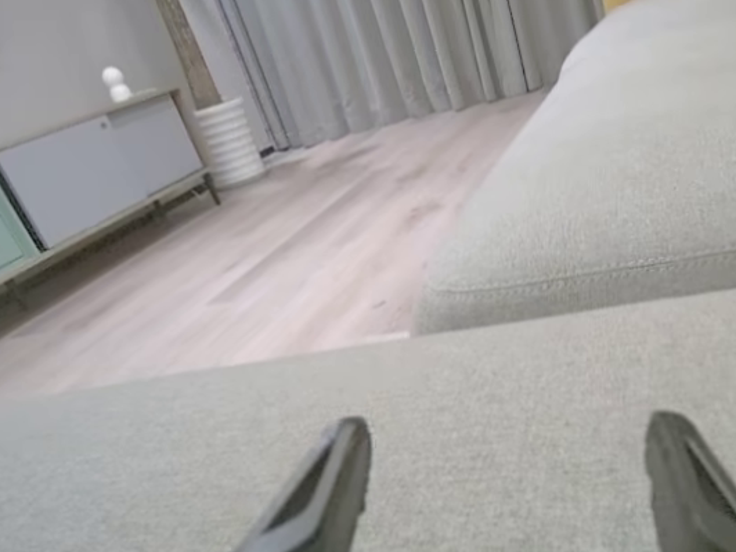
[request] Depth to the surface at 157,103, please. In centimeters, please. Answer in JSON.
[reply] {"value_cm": 294.1}
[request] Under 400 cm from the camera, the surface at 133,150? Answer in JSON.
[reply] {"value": true}
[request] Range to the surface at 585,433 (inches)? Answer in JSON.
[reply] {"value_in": 8.8}
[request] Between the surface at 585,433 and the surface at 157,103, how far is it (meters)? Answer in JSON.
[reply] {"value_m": 2.935}
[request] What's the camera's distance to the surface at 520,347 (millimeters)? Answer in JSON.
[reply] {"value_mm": 321}
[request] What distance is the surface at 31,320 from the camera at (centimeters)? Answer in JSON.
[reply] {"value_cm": 235.7}
